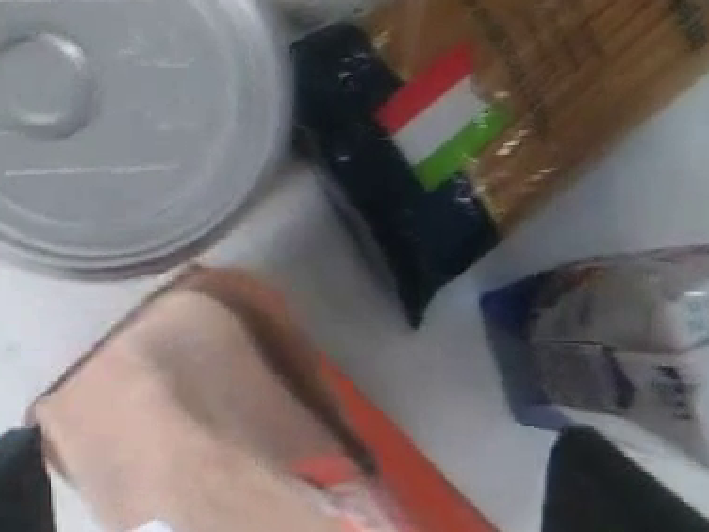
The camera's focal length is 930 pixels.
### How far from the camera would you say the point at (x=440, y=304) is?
307 mm

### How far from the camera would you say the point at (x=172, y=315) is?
134 mm

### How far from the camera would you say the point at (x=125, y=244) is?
168 mm

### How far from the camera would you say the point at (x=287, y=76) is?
174 mm

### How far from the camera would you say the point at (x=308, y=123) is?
270 mm

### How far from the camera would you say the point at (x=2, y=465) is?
102 mm

